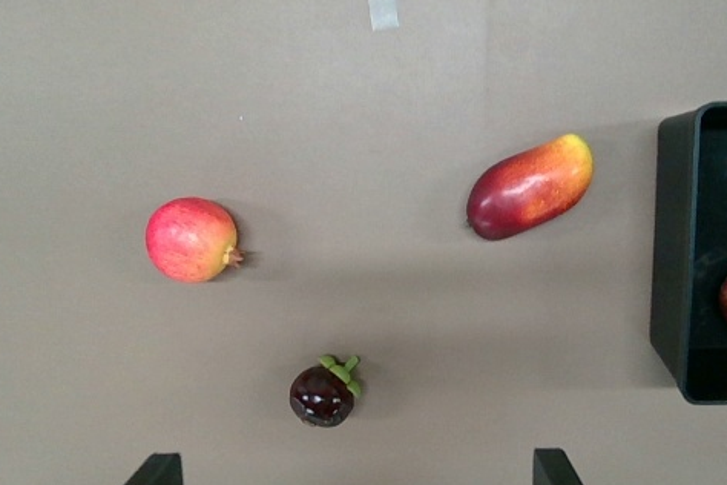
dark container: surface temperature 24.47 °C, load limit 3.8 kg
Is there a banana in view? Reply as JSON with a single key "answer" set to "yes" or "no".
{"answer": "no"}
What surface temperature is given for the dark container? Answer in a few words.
24.47 °C
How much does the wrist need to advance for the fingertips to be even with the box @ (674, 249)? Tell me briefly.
Around 0.342 m to go.
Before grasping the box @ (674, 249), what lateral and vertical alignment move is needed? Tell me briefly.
Correction is 0.243 m right and 0.024 m up.
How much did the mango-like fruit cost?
I can't tell its price from the photo.
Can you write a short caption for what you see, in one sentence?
Three pieces of fruit, possibly artificial, lie spread out on a plain surface beside a dark container.
